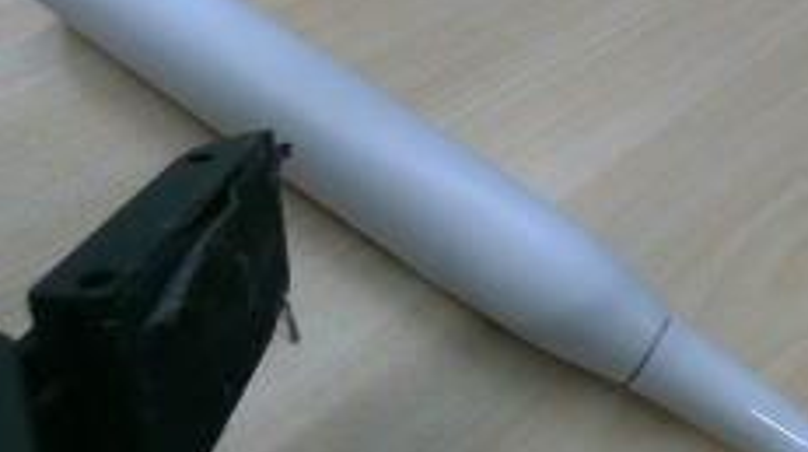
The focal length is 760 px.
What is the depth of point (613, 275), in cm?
13.5
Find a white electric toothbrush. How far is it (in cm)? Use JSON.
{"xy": [445, 211], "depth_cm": 13.9}
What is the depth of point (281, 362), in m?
0.135
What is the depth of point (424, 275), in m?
0.143
